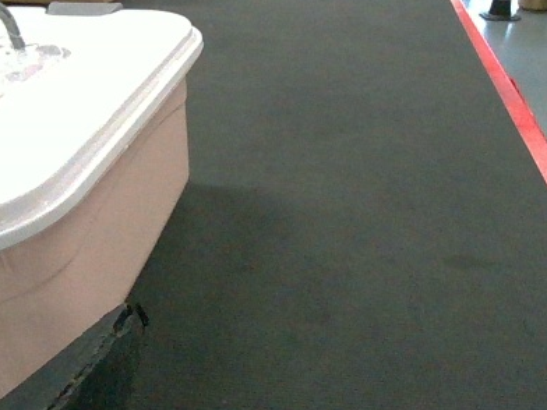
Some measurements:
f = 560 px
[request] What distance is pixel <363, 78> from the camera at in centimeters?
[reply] Approx. 83.6 centimeters
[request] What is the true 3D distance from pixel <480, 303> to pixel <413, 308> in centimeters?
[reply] Approx. 5.2 centimeters
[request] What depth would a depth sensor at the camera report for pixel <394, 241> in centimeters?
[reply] Approx. 48.1 centimeters
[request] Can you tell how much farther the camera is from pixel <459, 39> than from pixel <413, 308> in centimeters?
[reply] Approx. 58.4 centimeters
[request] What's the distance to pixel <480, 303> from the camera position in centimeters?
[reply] Approx. 41.1 centimeters
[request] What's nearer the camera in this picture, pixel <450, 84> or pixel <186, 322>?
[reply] Pixel <186, 322>
